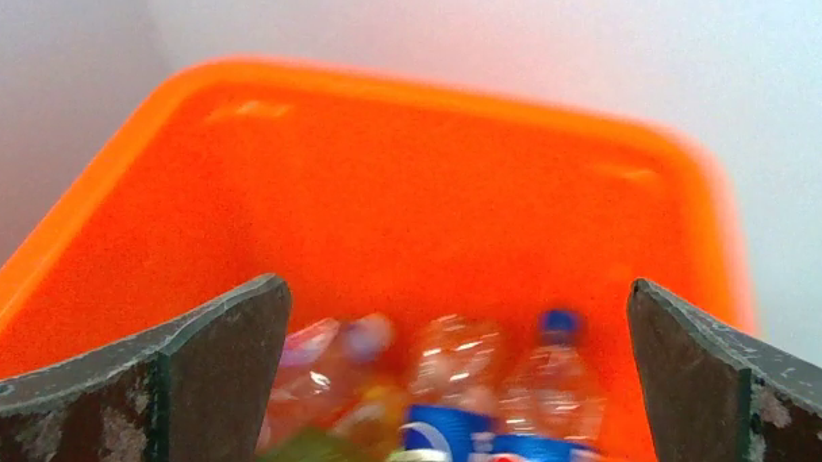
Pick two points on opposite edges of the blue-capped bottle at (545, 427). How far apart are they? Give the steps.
Actual size ≈ 5.9 cm
Edges: (500, 421), (596, 435)
Size in pixels = sqrt((596 - 500)^2 + (435 - 421)^2) = 97 px
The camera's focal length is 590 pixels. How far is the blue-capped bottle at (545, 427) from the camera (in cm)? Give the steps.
Depth = focal length * actual size / size in pixels = 590 * 5.9 / 97 = 35.9 cm
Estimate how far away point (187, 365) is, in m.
0.098
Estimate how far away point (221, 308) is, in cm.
11.4
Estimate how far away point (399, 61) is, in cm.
43.5
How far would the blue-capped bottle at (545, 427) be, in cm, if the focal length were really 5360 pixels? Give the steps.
Depth = focal length * actual size / size in pixels = 5360 * 5.9 / 97 = 326.0 cm
